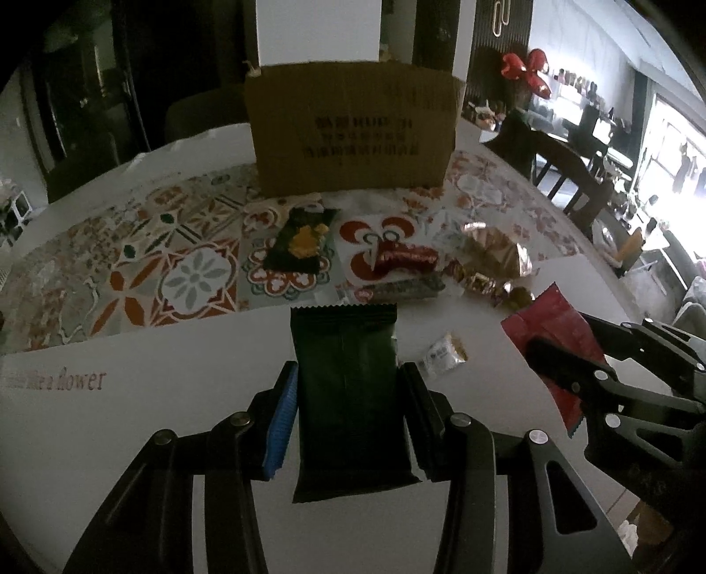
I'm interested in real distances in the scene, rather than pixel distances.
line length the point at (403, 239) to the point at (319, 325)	159 millimetres
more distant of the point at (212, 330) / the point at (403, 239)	the point at (403, 239)
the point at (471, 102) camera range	1807 millimetres
